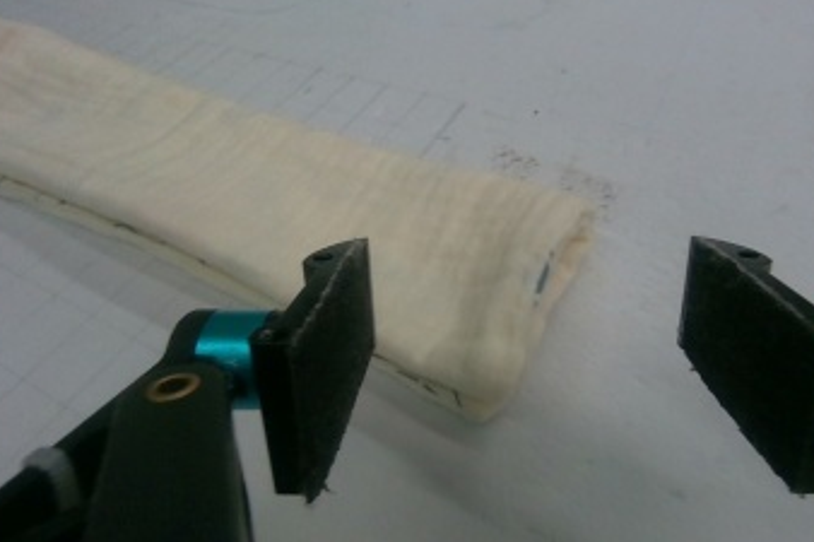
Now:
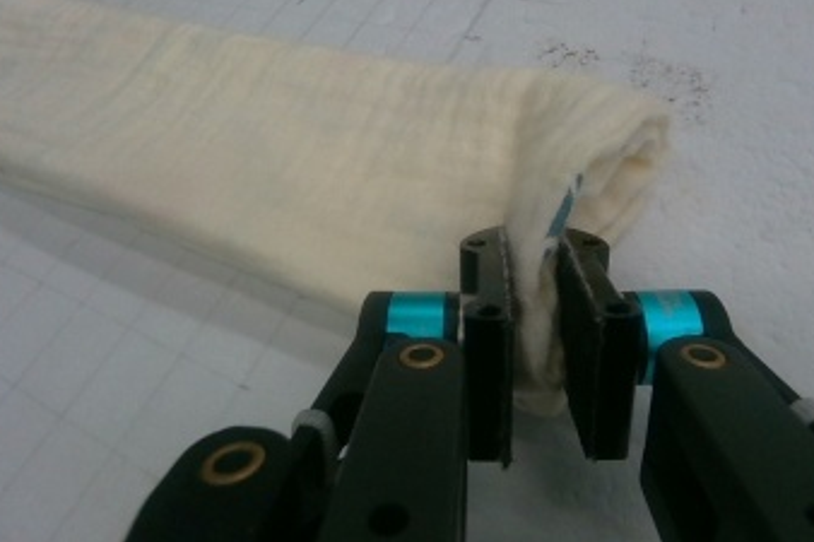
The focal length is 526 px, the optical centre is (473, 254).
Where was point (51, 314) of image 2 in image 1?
[62, 321]
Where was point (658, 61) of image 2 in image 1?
[581, 172]
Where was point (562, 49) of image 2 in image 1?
[511, 155]
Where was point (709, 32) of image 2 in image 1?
[620, 156]
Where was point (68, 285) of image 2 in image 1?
[80, 299]
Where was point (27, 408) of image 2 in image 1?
[32, 397]
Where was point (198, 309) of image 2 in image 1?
hidden
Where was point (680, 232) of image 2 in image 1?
[582, 299]
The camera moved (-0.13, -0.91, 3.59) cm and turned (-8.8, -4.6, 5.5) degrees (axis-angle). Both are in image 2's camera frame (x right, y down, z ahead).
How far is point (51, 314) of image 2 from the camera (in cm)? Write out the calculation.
In image 1: (62, 321)
Lens distortion: small
Corrected for the turn = (62, 321) rotated by (8.8, 4.6, -5.5) degrees = (134, 273)
Parallax in x = 134 - 51 = 83 px
Pixels from centre = 134 - 473 = -339 px
Depth = (focal length * move right - pixels from centre * move ahead) / parallax = (526 * (-0.13) - (-339) * 3.59) / 83 = (-68.38 - (-1217.01)) / 83 = 1148.63 / 83 = 13.8 cm
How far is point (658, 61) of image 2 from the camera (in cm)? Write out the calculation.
In image 1: (581, 172)
Lens distortion: small
Corrected for the turn = (581, 172) rotated by (8.8, 4.6, -5.5) degrees = (618, 71)
Parallax in x = 618 - 658 = -40 px
Pixels from centre = 618 - 473 = 145 px
Depth = (focal length * move right - pixels from centre * move ahead) / parallax = (526 * (-0.13) - 145 * 3.59) / (-40) = (-68.38 - 520.55) / (-40) = -588.93 / (-40) = 14.7 cm
